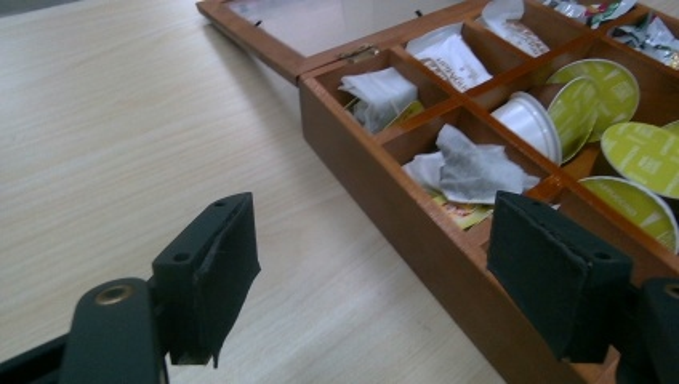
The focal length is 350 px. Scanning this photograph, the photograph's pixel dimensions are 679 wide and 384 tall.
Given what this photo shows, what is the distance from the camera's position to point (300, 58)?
215 millimetres

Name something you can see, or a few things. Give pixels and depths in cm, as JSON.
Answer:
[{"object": "box wall", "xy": [377, 172], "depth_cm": 16.7}]

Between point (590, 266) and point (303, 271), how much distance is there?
0.456 feet

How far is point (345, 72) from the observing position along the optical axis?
0.206m

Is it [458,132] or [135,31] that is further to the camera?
[135,31]

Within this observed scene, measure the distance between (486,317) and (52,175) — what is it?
10.17 inches

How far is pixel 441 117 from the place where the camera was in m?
0.181

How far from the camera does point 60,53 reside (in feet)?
0.945

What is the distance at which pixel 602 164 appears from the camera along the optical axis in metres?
0.187

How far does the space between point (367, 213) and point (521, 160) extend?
84 mm

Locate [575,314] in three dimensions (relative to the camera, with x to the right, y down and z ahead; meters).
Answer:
(0.045, 0.023, 0.066)

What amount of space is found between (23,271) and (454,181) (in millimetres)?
223

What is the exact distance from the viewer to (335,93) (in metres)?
0.206

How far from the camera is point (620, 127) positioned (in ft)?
0.644

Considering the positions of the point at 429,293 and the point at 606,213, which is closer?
the point at 606,213

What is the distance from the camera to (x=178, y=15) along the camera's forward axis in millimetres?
329

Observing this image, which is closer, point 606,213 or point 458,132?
point 606,213

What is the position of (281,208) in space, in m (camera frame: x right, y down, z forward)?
(-0.035, 0.010, 0.205)
